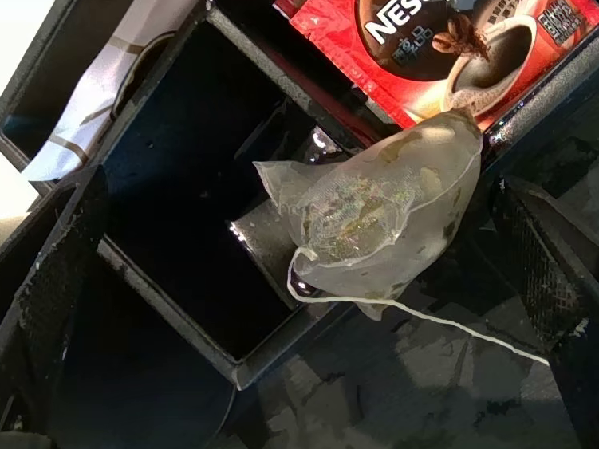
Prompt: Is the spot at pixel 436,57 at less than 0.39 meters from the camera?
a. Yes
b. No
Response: a. Yes

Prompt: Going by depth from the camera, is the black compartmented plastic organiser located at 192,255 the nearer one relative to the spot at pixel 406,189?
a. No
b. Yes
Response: a. No

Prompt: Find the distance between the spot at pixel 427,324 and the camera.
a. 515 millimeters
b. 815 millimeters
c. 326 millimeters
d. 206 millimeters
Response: d. 206 millimeters

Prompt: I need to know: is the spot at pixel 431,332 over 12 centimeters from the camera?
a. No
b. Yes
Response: b. Yes

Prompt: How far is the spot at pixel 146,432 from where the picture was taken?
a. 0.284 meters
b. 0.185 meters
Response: b. 0.185 meters

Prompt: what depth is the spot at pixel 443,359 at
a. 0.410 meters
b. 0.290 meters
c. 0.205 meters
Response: c. 0.205 meters

